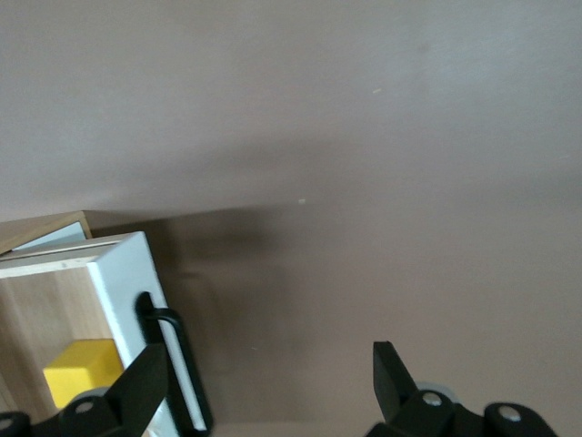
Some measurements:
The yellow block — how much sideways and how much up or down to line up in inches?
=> Left 7.7 inches / down 4.3 inches.
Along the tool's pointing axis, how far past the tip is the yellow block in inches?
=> 7.1 inches.
